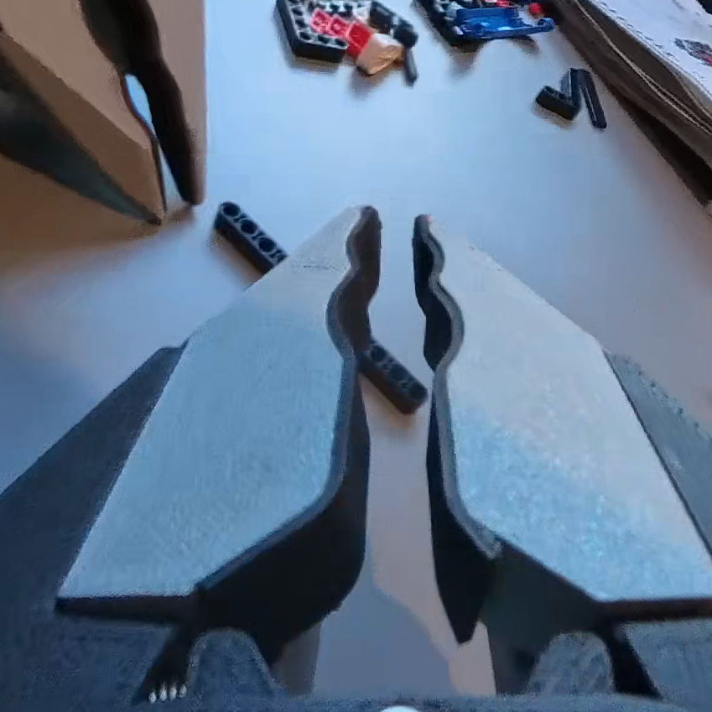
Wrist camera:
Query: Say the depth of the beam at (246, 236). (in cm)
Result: 20.6
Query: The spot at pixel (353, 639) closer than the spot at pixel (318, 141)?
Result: Yes
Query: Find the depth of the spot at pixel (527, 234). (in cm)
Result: 27.2
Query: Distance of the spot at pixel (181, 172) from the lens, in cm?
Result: 20.2
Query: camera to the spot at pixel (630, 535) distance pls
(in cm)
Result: 7.1
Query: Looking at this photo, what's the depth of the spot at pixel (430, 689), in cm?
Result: 16.8
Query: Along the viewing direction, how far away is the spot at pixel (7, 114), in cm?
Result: 20.5
